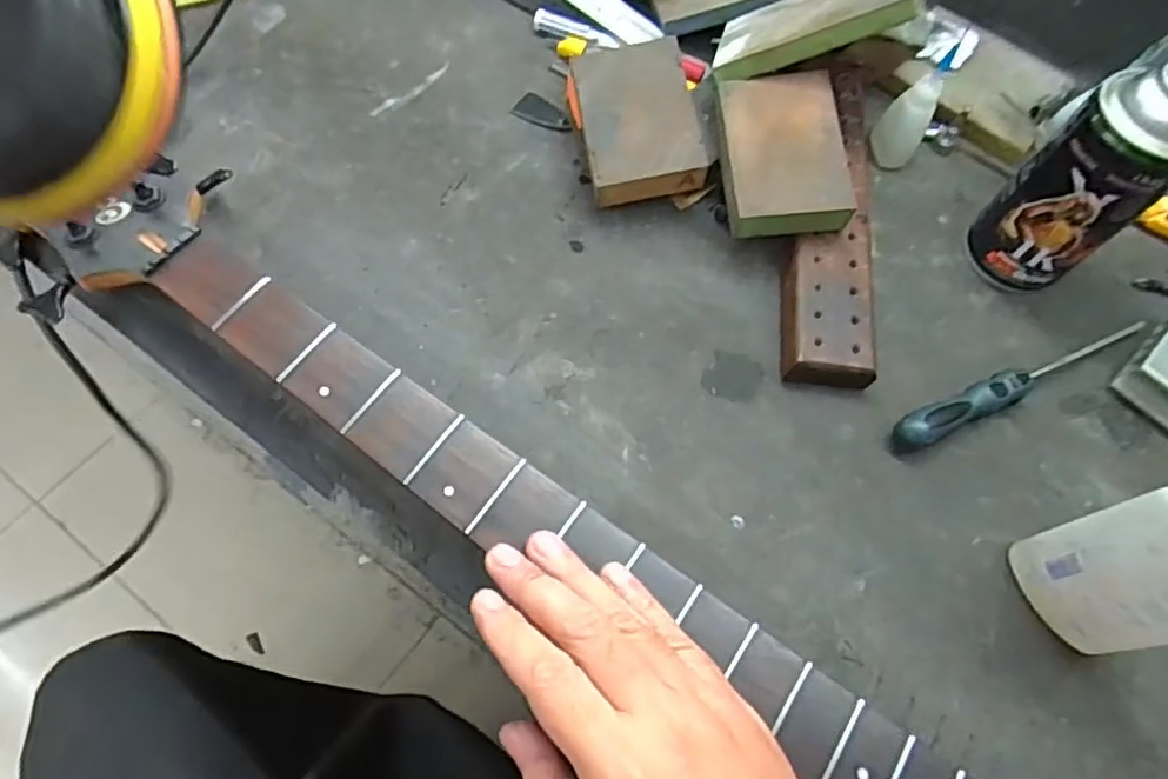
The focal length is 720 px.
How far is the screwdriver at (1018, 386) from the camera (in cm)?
43.0
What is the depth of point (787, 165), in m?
0.438
